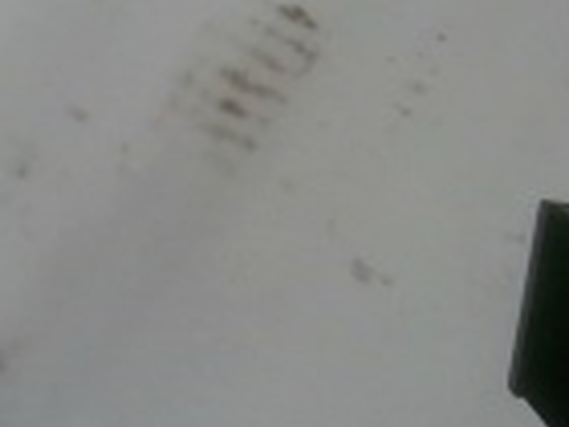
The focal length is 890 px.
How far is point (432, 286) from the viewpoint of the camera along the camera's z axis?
35.0cm

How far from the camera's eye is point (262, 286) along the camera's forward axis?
342 mm

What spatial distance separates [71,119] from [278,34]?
0.089m

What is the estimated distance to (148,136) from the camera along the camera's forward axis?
34.6 centimetres

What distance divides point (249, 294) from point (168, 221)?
4.2cm

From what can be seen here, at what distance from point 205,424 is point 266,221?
0.081m

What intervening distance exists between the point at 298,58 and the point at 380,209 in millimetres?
67

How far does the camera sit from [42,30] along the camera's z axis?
0.347 metres

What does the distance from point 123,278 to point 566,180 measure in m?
0.172

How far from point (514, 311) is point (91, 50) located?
190 mm

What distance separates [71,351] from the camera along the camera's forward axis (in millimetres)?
331

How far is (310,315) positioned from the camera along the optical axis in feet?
1.126

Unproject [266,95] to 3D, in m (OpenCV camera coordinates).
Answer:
(-0.009, -0.046, 0.353)

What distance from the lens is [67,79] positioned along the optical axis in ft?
1.133

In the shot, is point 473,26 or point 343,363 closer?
point 343,363

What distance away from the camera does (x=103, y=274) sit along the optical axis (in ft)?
1.104

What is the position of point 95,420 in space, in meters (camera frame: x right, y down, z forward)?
(-0.072, 0.079, 0.329)

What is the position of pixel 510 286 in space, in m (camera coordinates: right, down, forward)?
(0.082, 0.027, 0.353)

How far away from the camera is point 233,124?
13.78 inches
